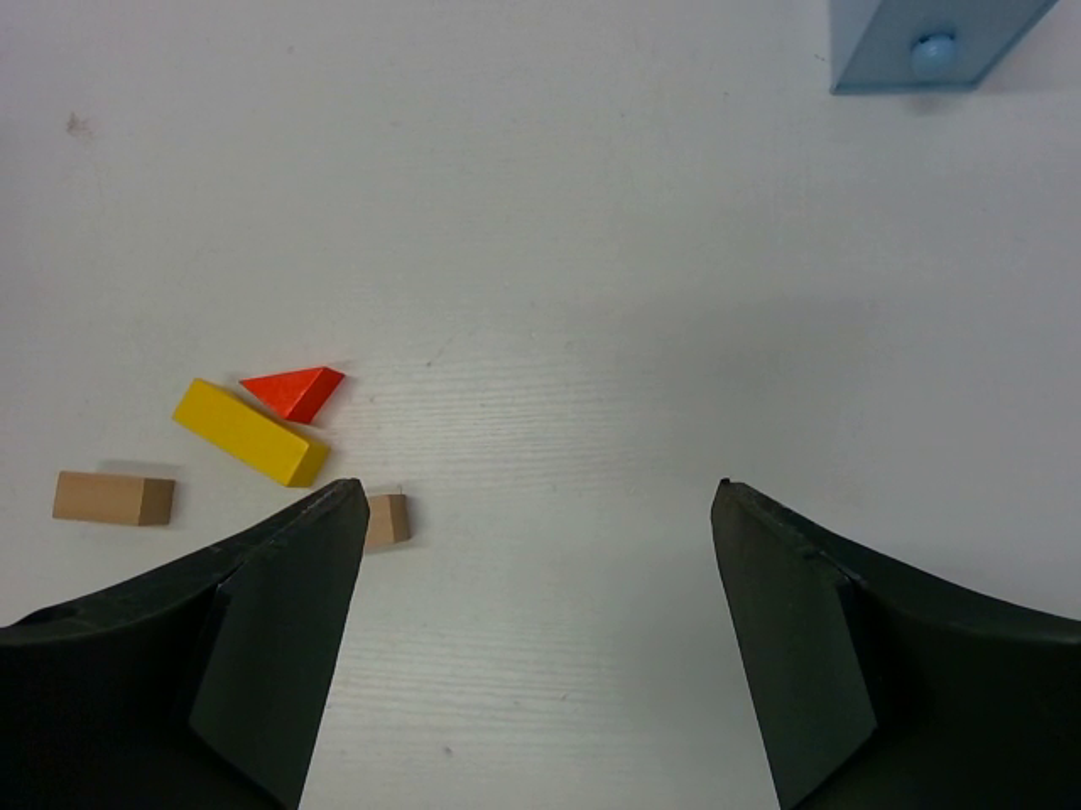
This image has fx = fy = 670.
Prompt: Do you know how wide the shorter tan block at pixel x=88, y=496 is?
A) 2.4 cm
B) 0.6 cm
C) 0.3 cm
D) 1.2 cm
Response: A

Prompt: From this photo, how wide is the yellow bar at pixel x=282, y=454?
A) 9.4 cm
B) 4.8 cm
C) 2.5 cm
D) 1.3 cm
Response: C

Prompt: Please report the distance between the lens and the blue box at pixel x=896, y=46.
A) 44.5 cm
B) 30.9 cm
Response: B

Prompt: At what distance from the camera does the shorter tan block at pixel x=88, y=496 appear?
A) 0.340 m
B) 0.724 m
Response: A

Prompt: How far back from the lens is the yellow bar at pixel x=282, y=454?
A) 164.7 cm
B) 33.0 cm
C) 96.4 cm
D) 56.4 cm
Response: B

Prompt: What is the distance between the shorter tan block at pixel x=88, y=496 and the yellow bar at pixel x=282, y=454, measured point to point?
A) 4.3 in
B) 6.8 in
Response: A

